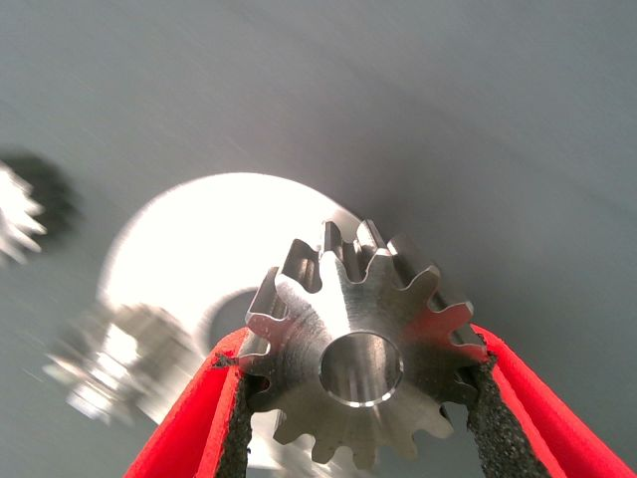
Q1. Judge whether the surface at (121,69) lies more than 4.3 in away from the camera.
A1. Yes.

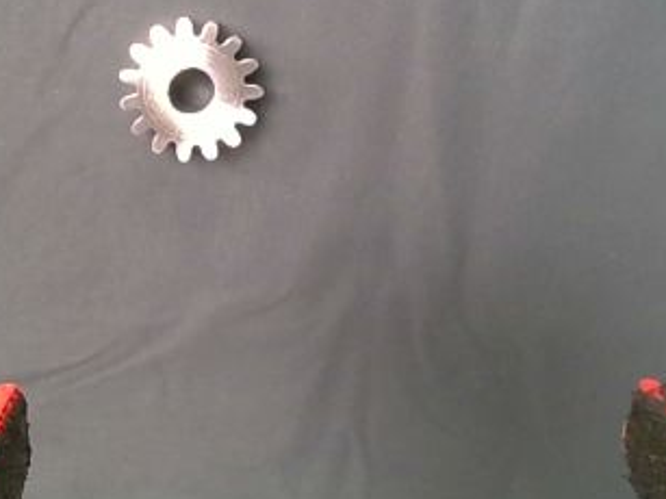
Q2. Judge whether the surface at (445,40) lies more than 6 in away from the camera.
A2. Yes.

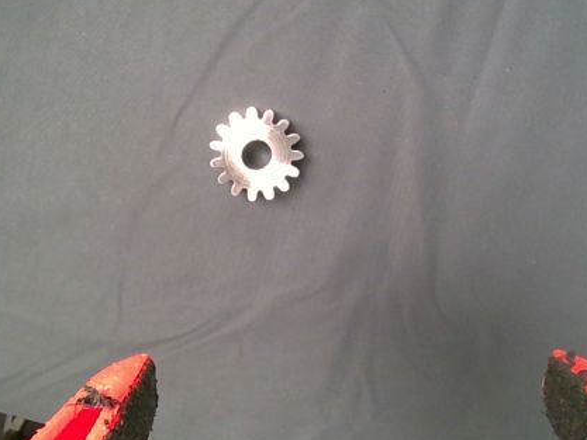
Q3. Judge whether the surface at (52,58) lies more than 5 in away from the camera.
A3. Yes.

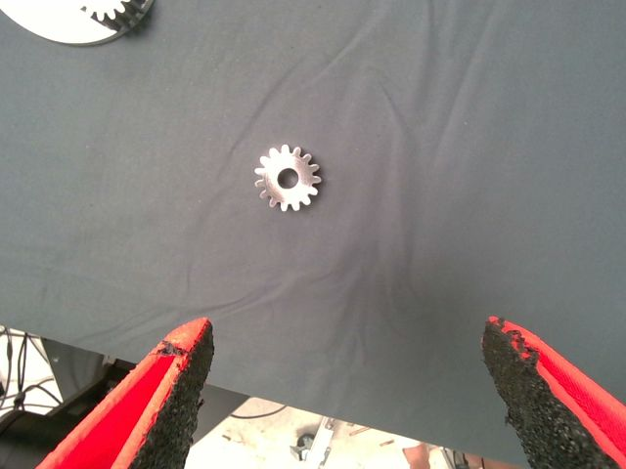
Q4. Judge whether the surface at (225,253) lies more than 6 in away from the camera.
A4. Yes.

